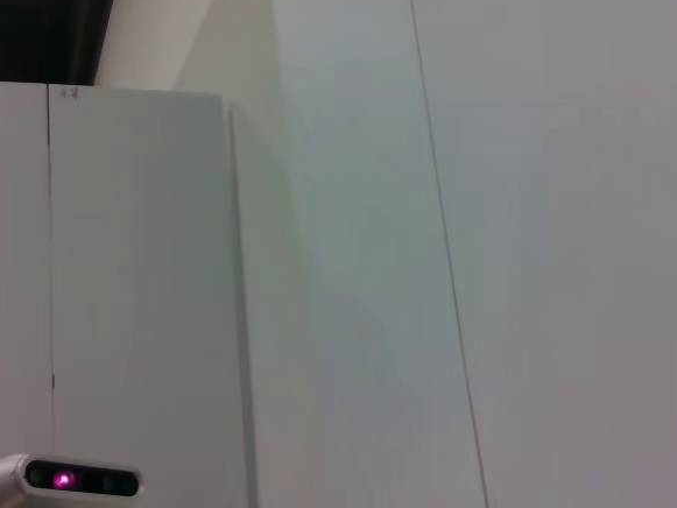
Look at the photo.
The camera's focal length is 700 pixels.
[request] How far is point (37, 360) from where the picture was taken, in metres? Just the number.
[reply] 1.391
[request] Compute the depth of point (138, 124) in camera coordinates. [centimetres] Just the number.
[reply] 152.4
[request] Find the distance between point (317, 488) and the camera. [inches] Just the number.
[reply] 45.7
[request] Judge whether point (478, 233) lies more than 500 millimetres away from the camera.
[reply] Yep.
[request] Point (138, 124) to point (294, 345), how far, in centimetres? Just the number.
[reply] 63.5
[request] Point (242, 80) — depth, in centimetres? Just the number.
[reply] 143.7
